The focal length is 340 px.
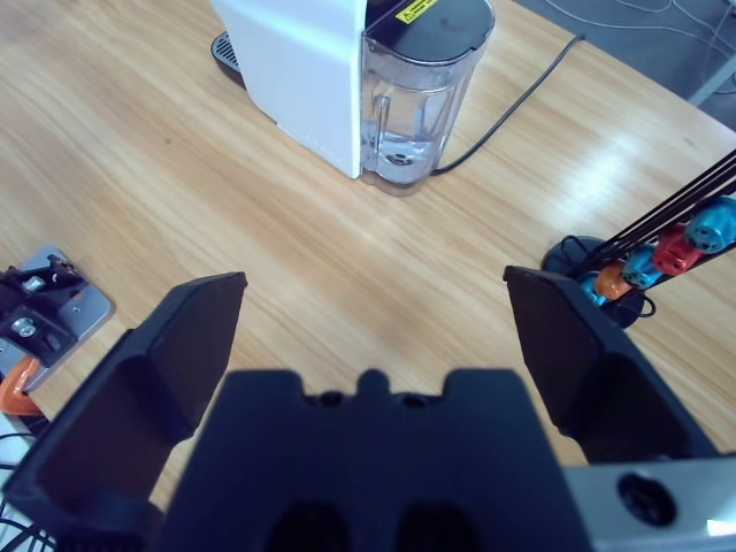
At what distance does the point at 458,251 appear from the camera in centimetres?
38.0

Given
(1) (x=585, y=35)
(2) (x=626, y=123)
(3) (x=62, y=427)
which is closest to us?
(3) (x=62, y=427)

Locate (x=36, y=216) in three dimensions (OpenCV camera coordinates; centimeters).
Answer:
(-37.7, -8.3, 36.8)

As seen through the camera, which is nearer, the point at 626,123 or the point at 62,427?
the point at 62,427

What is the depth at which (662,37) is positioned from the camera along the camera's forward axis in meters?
1.688

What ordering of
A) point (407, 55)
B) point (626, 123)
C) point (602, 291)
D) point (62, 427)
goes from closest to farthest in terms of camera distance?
point (62, 427) → point (407, 55) → point (602, 291) → point (626, 123)

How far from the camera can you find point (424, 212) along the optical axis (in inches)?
15.53

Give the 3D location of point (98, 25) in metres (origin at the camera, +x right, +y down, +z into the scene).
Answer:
(-0.399, -0.382, 0.468)

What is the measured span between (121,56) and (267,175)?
28.7cm

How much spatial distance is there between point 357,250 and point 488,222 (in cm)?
15.6

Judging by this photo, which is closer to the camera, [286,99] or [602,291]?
[602,291]

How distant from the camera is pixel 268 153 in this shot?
1.343 ft

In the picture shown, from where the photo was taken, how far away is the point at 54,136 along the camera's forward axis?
1.321ft

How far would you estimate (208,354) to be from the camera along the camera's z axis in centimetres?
9.6

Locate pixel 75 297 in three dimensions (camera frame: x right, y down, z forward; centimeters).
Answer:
(-29.8, 0.5, 33.3)

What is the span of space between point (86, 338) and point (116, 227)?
12.3 centimetres

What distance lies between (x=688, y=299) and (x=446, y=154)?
0.320 meters

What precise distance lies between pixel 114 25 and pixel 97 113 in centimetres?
16.7

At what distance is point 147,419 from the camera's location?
76 millimetres

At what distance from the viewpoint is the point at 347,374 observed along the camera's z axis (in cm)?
33.0

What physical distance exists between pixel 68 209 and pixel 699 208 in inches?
22.69

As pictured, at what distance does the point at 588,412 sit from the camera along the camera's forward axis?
8.0 cm
